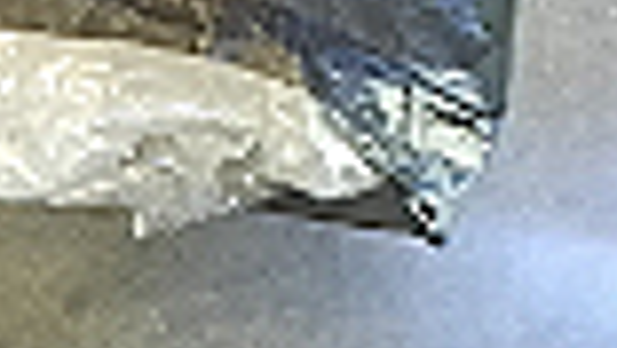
(1) Estimate the distance that separates point (296, 67) and point (605, 233). In millimeters, please. Number only.
Solution: 498
(2) Estimate the distance that separates point (518, 264) and point (19, 225). In millimeters, please. Number only.
Solution: 396
(3) Estimate the distance that separates point (518, 249) and point (193, 241). In millimeters, please. Number only.
Solution: 278
(4) Could you estimate how far point (526, 138) is from the camera in millimeters? Number only.
Solution: 603
(5) Find the distance between point (518, 249) and the camera. In millimeters, please. Number only.
Solution: 612
